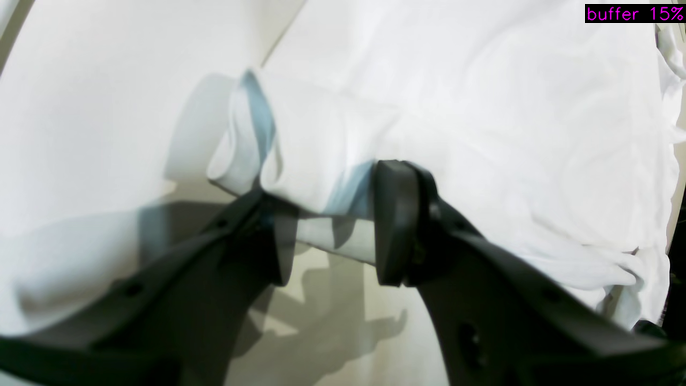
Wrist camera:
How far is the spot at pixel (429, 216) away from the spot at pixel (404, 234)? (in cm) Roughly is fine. roughly 1 centimeter
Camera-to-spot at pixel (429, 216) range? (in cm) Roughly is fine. roughly 8 centimeters
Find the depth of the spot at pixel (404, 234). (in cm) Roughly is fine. roughly 9 centimeters
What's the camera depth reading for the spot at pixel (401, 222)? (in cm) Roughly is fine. roughly 8 centimeters
